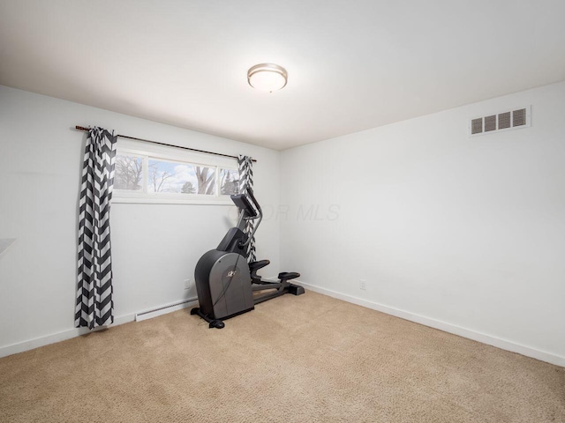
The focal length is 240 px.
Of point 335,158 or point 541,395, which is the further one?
point 335,158

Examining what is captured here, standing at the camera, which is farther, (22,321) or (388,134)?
(388,134)

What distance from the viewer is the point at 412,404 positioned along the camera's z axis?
1609 mm

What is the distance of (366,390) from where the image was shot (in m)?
1.74

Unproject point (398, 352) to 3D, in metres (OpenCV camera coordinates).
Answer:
(1.07, 1.30, 2.23)

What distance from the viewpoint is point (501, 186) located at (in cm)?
232

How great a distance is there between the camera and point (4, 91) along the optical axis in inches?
85.7

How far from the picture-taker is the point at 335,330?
8.66 ft

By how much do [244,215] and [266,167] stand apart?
3.85 ft

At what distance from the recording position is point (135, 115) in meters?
2.88

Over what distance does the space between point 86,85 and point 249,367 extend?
2821 mm

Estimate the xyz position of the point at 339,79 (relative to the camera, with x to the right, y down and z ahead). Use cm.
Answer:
(48, -112, 206)

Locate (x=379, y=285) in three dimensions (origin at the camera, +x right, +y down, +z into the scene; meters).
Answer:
(1.28, 0.98, 3.21)

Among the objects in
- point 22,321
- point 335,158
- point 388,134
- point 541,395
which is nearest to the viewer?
point 541,395

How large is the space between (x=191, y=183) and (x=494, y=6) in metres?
3.32

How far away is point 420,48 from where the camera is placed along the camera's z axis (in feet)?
5.47

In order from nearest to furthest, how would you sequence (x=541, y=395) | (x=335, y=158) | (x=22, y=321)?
(x=541, y=395) < (x=22, y=321) < (x=335, y=158)

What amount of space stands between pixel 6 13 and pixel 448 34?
102 inches

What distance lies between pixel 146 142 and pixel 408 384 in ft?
11.7

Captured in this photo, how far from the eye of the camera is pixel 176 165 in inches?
130

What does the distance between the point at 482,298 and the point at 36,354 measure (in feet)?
13.9

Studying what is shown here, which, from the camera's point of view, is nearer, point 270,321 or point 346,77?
point 346,77

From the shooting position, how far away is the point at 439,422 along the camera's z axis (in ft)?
4.84
